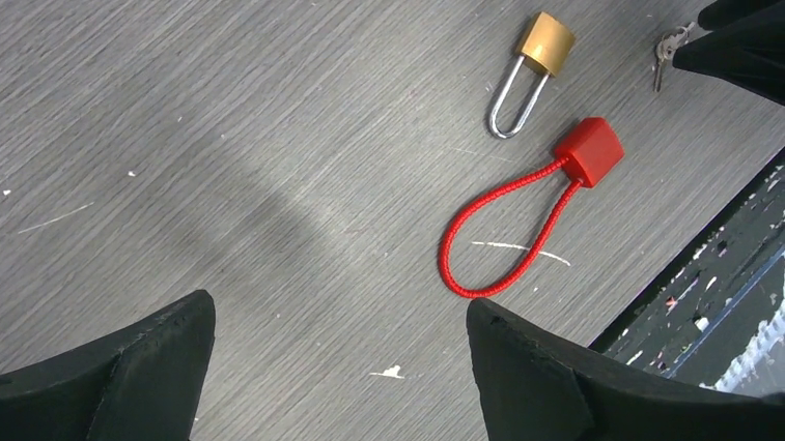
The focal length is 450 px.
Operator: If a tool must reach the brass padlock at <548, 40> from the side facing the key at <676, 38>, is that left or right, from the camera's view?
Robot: right
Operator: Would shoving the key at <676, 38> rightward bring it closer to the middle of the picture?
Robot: no
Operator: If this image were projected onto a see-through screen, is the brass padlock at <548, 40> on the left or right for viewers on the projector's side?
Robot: right
